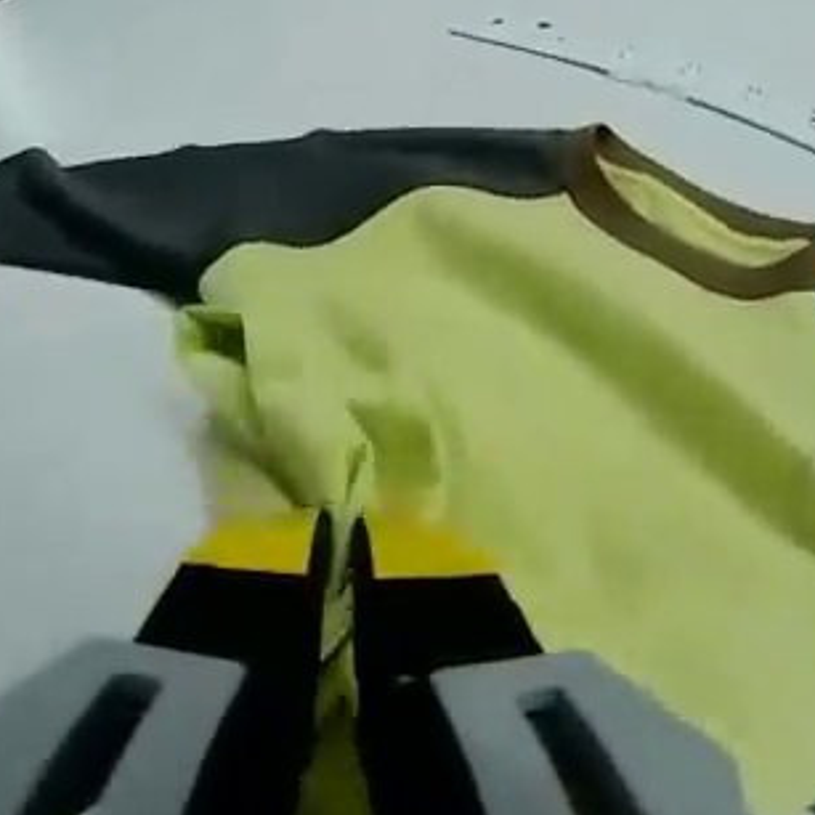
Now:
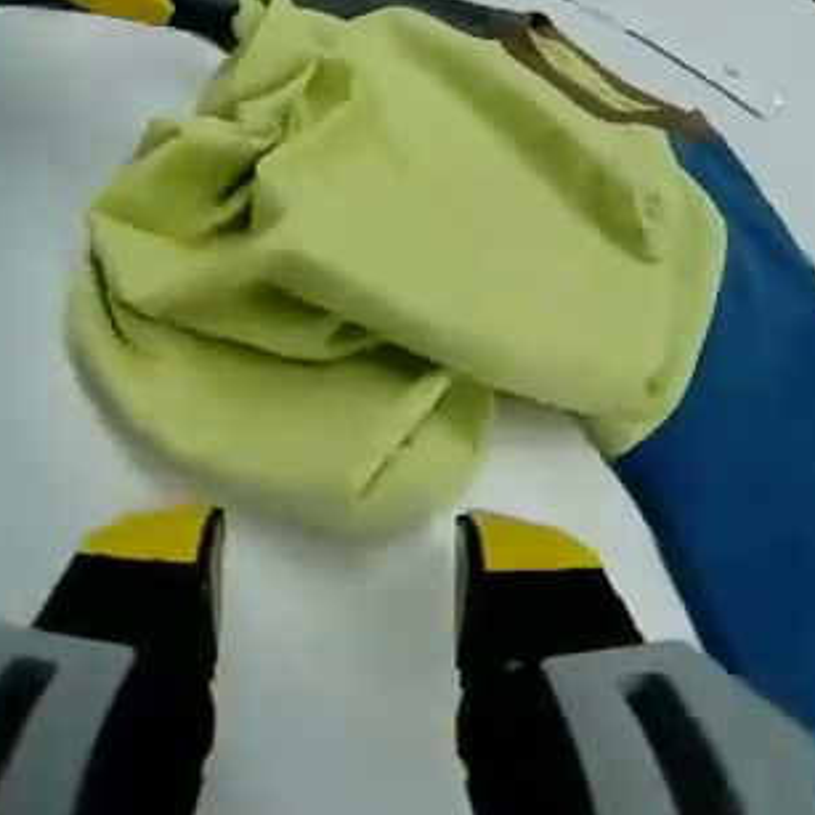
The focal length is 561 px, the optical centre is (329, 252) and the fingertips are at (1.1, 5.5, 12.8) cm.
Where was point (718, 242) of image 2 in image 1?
out of view
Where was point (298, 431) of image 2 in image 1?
out of view
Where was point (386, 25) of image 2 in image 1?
[414, 228]
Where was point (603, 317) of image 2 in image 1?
out of view
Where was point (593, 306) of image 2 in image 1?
[804, 688]
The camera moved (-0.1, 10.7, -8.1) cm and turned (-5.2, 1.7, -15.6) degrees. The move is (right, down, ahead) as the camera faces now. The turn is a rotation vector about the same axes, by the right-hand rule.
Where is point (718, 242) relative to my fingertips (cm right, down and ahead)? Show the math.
Same point in image 1: out of view, so can't triangulate
Depth by eye ≈ 17.3 cm
Right of the camera ≈ 14.5 cm
Down from the camera ≈ -0.4 cm
From the fingertips = (right, down, depth) - fingertips = (14.5, -0.4, 17.3) - (1.1, 5.5, 12.8) = (13.4, -5.9, 4.5) cm
Between the fingers? no
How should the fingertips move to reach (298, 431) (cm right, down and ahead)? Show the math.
Same point in image 1: out of view, so can't triangulate
Depth by eye ≈ 13.5 cm
Right of the camera ≈ -0.8 cm
Down from the camera ≈ 4.5 cm
From the fingertips = (right, down, depth) - fingertips = (-0.8, 4.5, 13.5) - (1.1, 5.5, 12.8) = (-1.9, -1.0, 0.7) cm
Between the fingers? maybe
